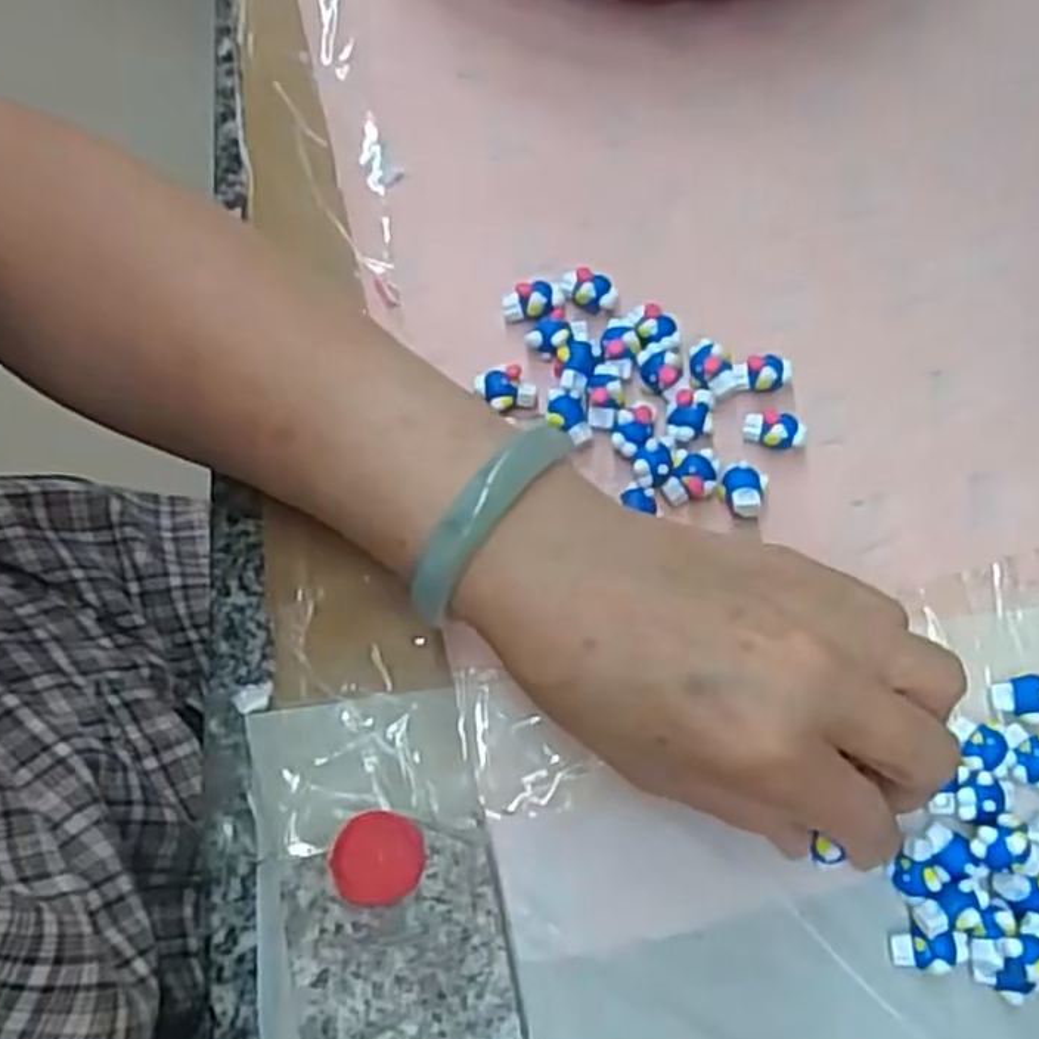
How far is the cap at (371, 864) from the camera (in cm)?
29.0
